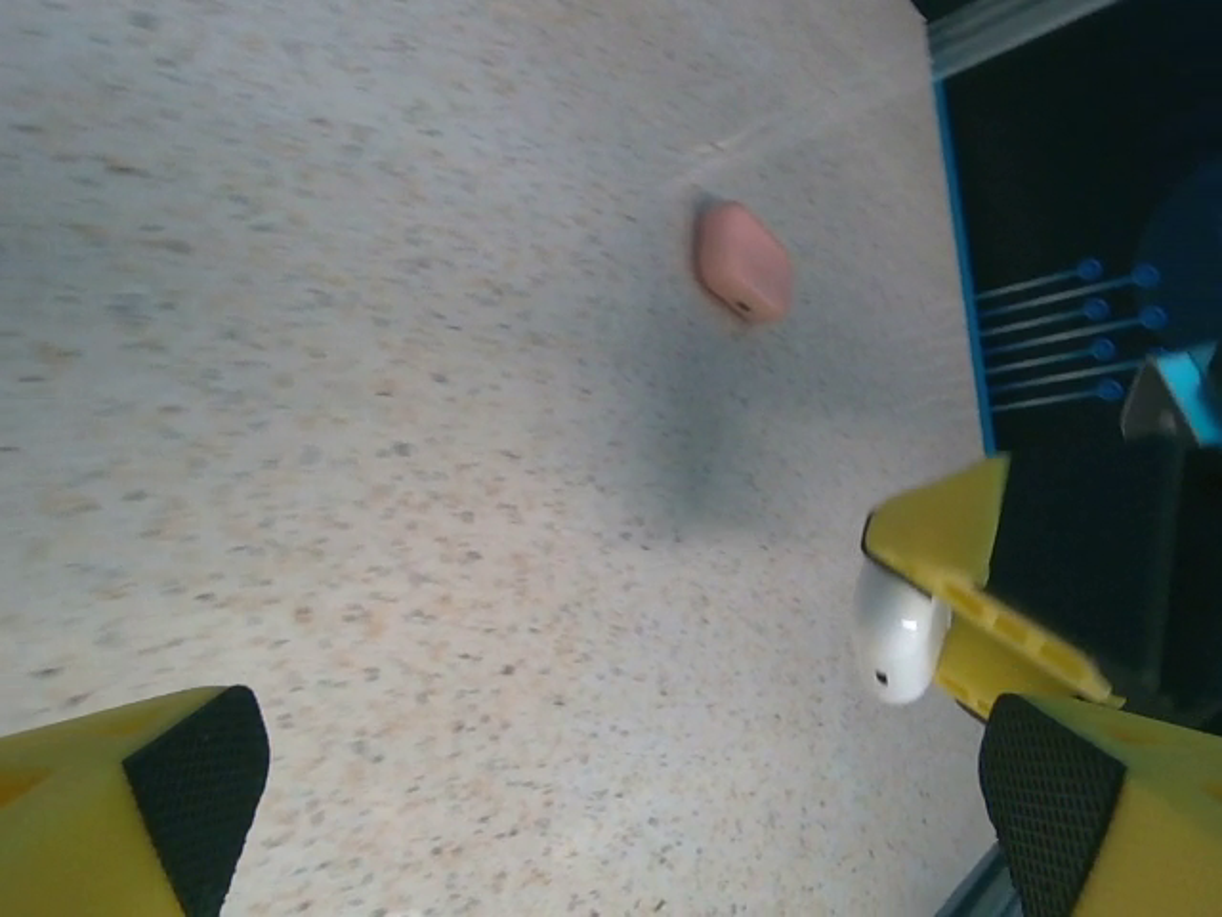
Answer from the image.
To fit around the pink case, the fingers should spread 0.060 m.
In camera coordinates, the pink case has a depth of 0.331 m.
